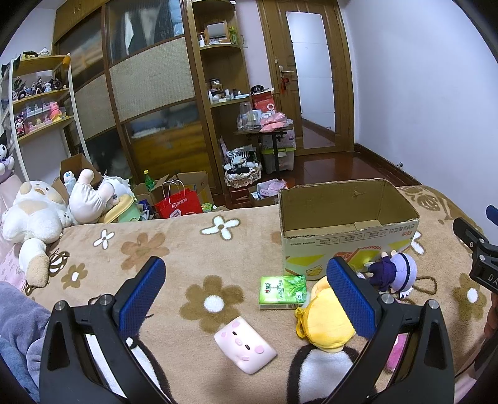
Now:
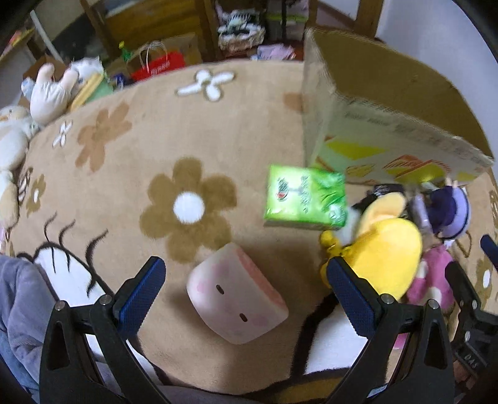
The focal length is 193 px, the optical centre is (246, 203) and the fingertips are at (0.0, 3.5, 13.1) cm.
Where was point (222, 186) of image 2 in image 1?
[234, 291]
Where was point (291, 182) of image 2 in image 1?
[272, 283]
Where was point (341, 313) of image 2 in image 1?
[317, 356]
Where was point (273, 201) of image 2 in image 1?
[262, 294]
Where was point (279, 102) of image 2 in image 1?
[268, 239]
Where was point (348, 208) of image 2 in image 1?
[307, 292]
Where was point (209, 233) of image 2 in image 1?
[226, 317]
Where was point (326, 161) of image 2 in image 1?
[291, 270]
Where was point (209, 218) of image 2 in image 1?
[227, 309]
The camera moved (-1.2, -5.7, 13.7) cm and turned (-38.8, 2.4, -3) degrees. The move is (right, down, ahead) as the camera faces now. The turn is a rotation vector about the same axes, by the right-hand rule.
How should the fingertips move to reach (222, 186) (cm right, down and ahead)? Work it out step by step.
Same point in image 1: (234, 291)
Lens distortion: too large to triangulate
Estimated depth ≈ 19.9 cm
Right of the camera = (x - centre x) × depth / focal length = (222 - 246) × 19.9 / 193 = -2.5 cm
Down from the camera = (y - centre y) × depth / focal length = (186 - 203) × 19.9 / 193 = -1.8 cm
Offset = (right, down, depth) - fingertips = (-2.5, -1.8, 19.9) - (0.0, 3.5, 13.1) = (-2.5, -5.3, 6.8) cm
Between the fingers? no
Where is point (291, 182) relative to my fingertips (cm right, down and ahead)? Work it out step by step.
Same point in image 1: (272, 283)
Lens distortion: too large to triangulate
Estimated depth ≈ 16.2 cm
Right of the camera = (x - centre x) × depth / focal length = (291 - 246) × 16.2 / 193 = 3.8 cm
Down from the camera = (y - centre y) × depth / focal length = (182 - 203) × 16.2 / 193 = -1.8 cm
Offset = (right, down, depth) - fingertips = (3.8, -1.8, 16.2) - (0.0, 3.5, 13.1) = (3.8, -5.3, 3.1) cm
Between the fingers? no
